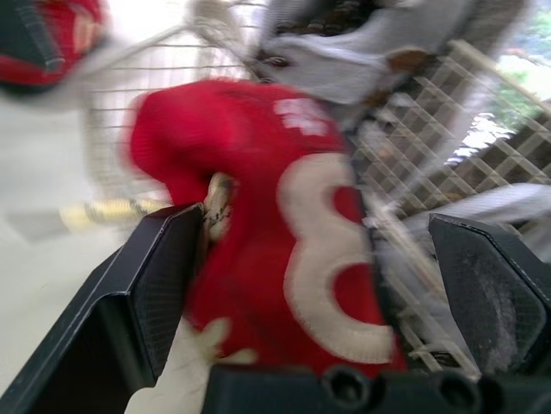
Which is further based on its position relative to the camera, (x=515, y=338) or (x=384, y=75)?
(x=384, y=75)

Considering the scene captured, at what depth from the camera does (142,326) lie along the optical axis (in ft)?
0.211

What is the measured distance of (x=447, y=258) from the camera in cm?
9.1

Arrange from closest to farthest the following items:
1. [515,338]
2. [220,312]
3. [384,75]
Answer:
1. [515,338]
2. [220,312]
3. [384,75]

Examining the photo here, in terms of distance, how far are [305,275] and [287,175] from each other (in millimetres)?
28

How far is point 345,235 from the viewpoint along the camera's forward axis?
9.5 cm

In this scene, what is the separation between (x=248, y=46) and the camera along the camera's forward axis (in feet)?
0.739

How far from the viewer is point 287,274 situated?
0.089 meters

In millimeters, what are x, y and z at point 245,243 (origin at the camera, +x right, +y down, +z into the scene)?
(-8, 10, 90)

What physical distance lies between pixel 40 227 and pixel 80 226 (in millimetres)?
24

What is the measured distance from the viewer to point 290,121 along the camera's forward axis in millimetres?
106

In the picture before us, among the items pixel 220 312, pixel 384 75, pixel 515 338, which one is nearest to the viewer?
pixel 515 338

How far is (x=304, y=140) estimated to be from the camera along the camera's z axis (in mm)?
103

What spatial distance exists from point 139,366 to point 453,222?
0.083 metres

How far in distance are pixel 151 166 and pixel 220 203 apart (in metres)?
0.025

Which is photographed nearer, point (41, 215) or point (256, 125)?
point (256, 125)

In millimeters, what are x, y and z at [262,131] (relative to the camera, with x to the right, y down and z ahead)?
(-4, -21, 97)

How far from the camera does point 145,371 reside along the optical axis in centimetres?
6.8

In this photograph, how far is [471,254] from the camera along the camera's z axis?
0.081m

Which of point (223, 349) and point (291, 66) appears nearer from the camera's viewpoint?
point (223, 349)

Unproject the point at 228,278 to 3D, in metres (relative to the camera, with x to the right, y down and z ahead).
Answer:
(-0.013, 0.019, 0.090)

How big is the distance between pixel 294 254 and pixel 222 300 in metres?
0.023

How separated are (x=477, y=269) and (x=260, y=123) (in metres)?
0.067
